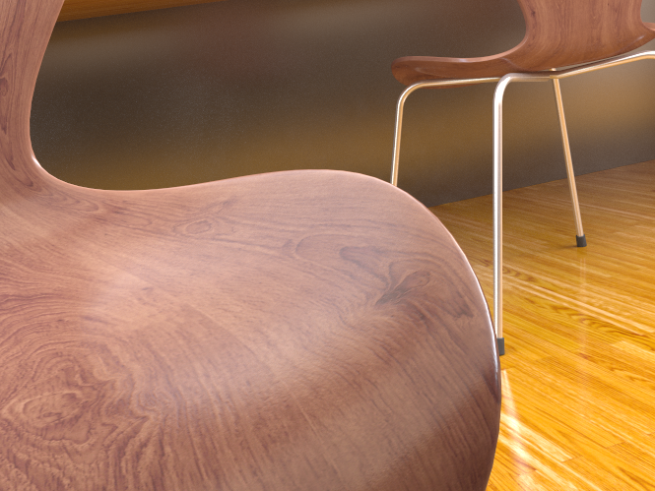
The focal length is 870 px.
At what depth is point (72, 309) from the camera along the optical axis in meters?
0.31

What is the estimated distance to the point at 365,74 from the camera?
2057 mm

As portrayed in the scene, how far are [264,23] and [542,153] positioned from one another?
2.66 feet

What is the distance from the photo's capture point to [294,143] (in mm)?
2022

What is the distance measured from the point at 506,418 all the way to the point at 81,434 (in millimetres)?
867

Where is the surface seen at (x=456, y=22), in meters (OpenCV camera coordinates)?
(0.31, -0.54, 2.12)

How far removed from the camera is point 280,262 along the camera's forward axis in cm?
29

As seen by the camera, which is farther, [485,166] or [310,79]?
[485,166]

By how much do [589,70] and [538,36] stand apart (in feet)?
0.49

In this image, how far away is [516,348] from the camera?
3.98 ft

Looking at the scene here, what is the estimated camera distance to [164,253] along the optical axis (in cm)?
35

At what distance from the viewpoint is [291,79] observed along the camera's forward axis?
6.53ft

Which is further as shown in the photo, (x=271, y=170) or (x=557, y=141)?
(x=557, y=141)

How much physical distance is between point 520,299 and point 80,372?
1.23 meters

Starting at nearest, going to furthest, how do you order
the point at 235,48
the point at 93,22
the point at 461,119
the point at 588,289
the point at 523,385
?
1. the point at 523,385
2. the point at 588,289
3. the point at 93,22
4. the point at 235,48
5. the point at 461,119

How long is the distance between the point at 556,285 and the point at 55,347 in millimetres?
1270

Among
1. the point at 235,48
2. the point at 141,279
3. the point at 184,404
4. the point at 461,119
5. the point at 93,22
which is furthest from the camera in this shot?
the point at 461,119

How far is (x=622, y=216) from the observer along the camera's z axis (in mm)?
1841

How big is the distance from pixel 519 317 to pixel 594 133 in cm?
114

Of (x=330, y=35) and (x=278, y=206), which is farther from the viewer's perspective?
(x=330, y=35)

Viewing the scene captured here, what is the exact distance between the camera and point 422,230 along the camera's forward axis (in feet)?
0.78

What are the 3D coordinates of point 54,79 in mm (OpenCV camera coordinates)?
(-576, -351, 1801)

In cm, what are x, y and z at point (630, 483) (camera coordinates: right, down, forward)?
(29, 22, 85)
